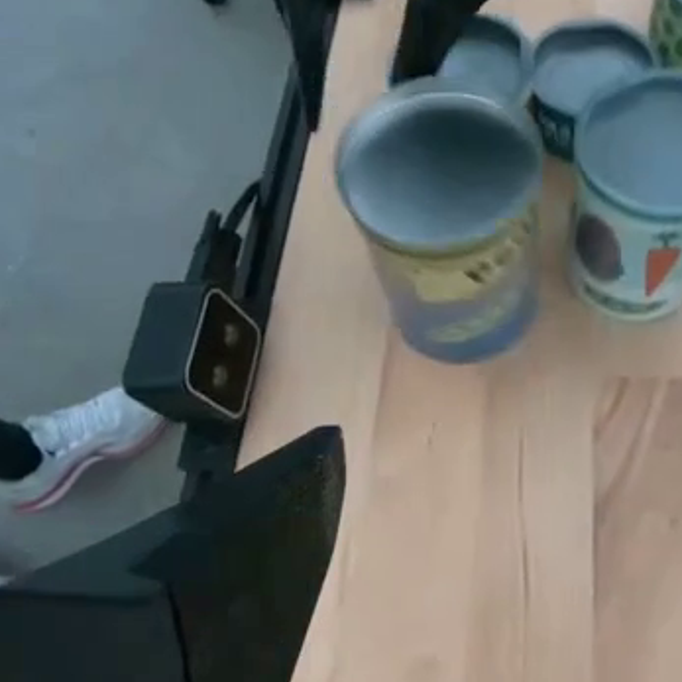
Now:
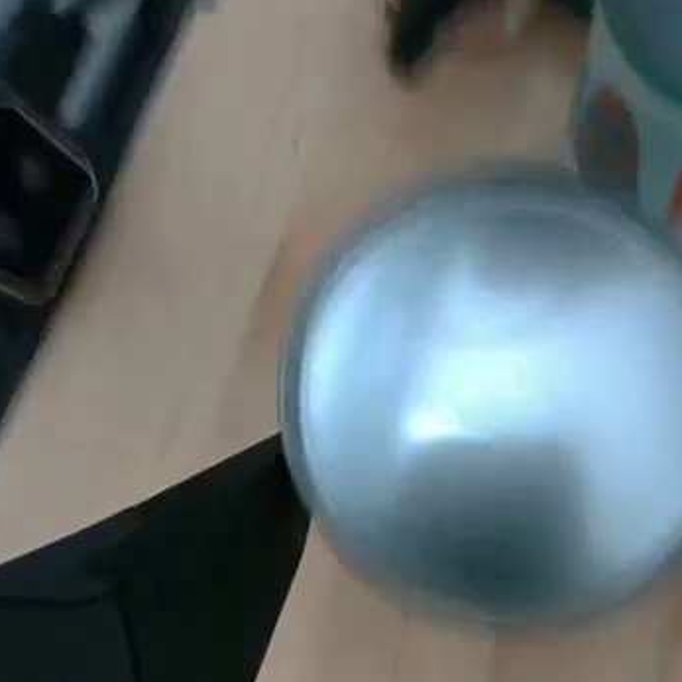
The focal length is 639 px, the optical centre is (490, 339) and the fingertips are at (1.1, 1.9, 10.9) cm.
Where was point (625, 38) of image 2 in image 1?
[591, 180]
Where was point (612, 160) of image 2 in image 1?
[603, 254]
